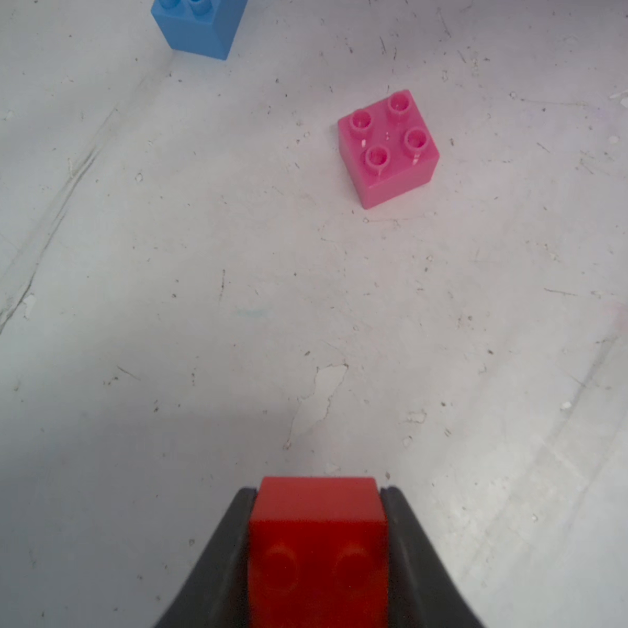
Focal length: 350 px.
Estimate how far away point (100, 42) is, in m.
0.184
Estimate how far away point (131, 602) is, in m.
0.141
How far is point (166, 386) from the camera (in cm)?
15.3
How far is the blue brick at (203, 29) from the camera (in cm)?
16.1
